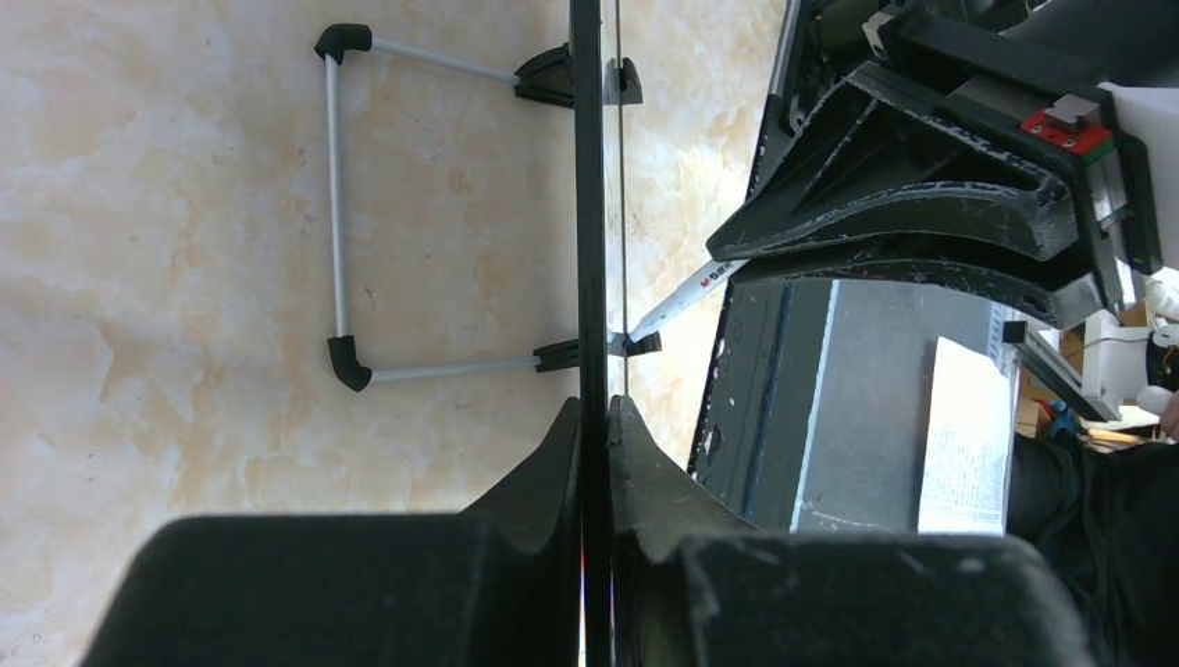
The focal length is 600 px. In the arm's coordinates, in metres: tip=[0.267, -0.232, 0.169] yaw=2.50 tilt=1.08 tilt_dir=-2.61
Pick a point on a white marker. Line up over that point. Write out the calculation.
White marker: pixel (713, 271)
Spot straight below the gripper: (396, 397)
Offset right in the picture ≈ 0.091 m
Offset up in the picture ≈ 0.052 m
Picture right, in the arm's axes = (cos(yaw), sin(yaw)) = (cos(2.50), sin(2.50)) = (-0.801, 0.598)
Picture up, in the arm's axes = (-sin(yaw), cos(yaw)) = (-0.598, -0.801)
Move = offset right * picture right + offset up * picture up = 0.091 * (-0.801, 0.598) + 0.052 * (-0.598, -0.801) = (-0.104, 0.013) m
New position = tip + move = (0.267, -0.232) + (-0.104, 0.013) = (0.163, -0.219) m
Distance to move = sqrt((-0.104)^2 + 0.013^2) = 0.105 m
Already lined up (within 0.02 m)? 0.105 >= 0.02, so no
